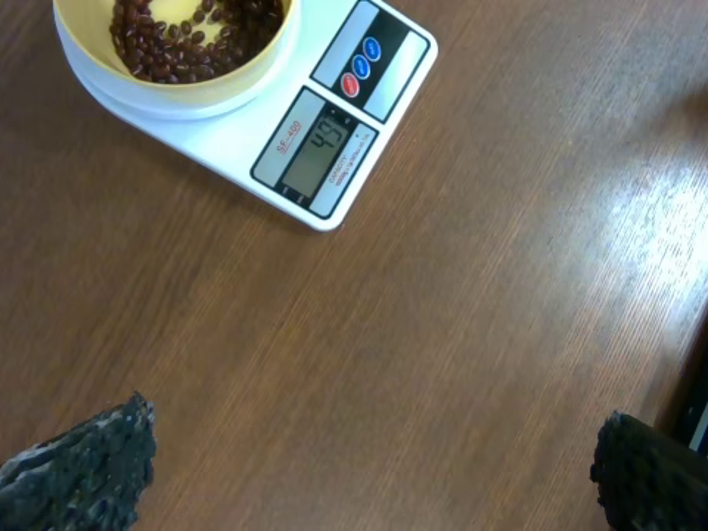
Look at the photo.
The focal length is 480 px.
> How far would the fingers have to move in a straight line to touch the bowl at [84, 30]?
Approx. 10.3 inches
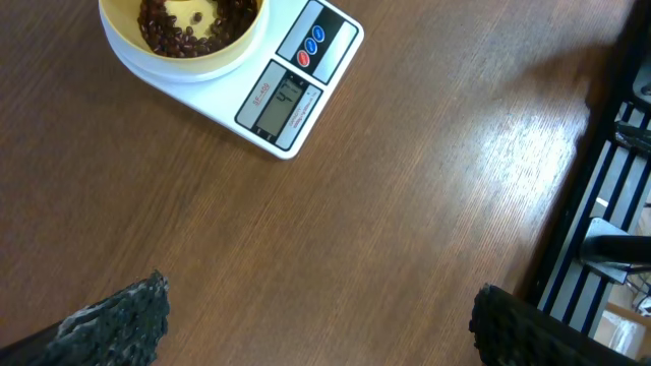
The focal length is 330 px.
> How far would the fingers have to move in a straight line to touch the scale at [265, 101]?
Approx. 9.2 inches
